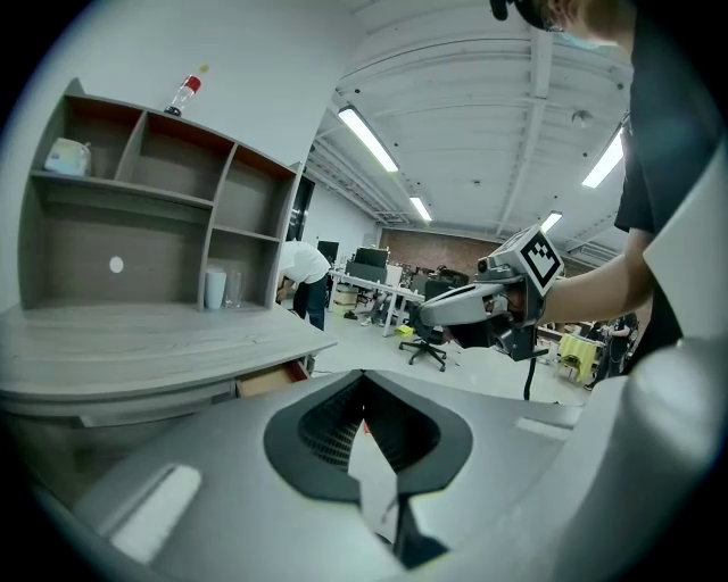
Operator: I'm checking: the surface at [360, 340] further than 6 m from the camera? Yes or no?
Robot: no
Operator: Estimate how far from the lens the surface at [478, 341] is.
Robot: about 0.21 m
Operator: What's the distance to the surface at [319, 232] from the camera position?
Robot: about 3.98 m
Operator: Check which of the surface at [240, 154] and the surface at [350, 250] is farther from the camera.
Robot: the surface at [350, 250]
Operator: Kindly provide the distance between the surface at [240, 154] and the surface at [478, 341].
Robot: about 0.83 m
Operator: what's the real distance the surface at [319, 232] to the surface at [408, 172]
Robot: about 2.39 m
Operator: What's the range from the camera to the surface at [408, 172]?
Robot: about 2.79 m
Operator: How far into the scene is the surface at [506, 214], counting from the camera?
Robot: about 2.72 m
